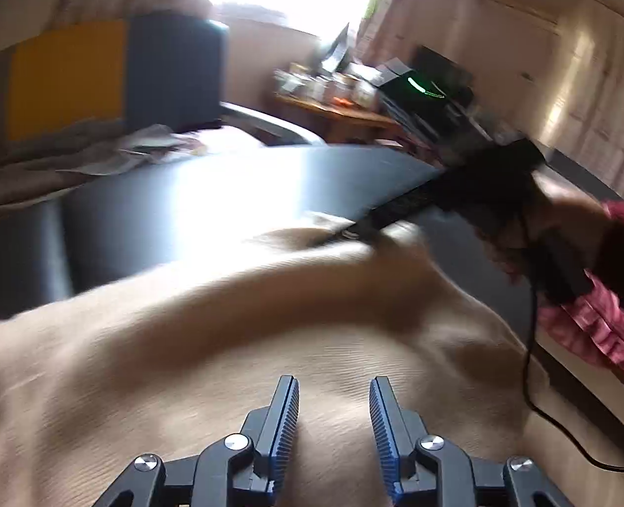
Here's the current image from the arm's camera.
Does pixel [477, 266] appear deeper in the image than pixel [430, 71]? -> no
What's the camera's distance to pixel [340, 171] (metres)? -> 0.602 metres
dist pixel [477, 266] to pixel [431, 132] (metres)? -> 0.269 metres
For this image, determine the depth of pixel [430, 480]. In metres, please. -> 0.058 metres
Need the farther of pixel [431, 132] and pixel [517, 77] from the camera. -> pixel [517, 77]
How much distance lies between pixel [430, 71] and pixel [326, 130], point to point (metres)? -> 1.636 metres
